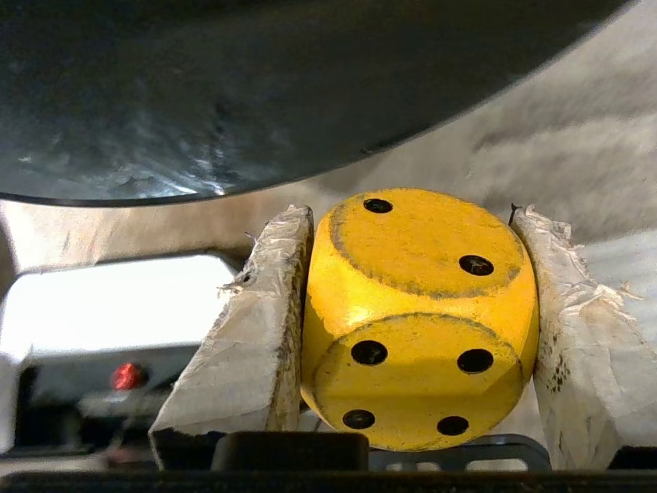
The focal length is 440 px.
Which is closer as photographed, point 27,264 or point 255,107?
point 255,107

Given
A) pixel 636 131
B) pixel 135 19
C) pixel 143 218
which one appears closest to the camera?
pixel 135 19

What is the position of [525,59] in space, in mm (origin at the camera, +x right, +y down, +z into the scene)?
(107, -101, 229)

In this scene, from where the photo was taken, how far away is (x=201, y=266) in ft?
2.43

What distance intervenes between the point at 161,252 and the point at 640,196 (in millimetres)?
756

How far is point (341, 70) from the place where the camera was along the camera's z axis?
9.94 inches

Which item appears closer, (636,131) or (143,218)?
(636,131)

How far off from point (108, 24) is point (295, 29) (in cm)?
11.7

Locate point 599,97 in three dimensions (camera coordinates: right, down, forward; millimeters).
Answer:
(394, -218, 603)

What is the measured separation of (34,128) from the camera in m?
0.30

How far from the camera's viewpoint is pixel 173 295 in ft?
2.51

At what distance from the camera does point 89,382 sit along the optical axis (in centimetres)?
80.3

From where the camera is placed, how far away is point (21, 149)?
0.992 feet

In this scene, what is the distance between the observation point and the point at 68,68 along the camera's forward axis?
0.29 meters

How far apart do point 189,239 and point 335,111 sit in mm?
558

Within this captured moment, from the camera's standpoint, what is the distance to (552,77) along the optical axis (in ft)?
2.02

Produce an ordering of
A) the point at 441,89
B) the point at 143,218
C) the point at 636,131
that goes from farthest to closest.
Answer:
the point at 143,218 → the point at 636,131 → the point at 441,89

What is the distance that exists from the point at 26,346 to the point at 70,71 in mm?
720

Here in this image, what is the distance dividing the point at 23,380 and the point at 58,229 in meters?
0.28

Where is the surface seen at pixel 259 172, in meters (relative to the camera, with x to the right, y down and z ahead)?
(-0.041, -0.044, 0.266)

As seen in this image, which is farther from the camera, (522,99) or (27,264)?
(27,264)

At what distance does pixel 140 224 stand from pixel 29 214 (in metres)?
0.22

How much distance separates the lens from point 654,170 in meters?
0.59
